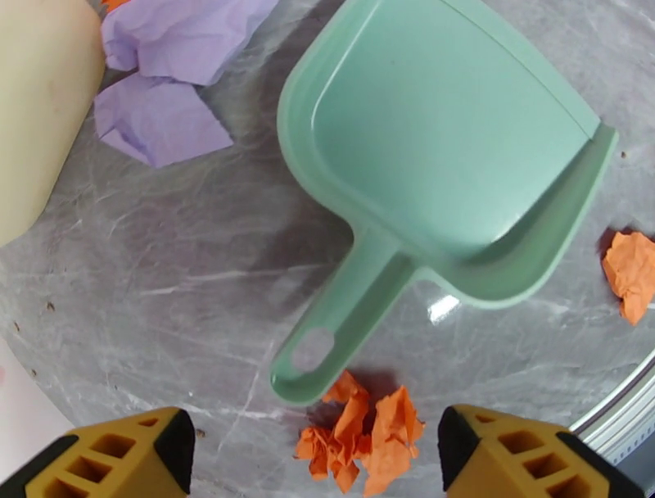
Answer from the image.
Prompt: How long is a straight line from the fingertips to the orange scrap at x=360, y=434?
Response: 4.4 in

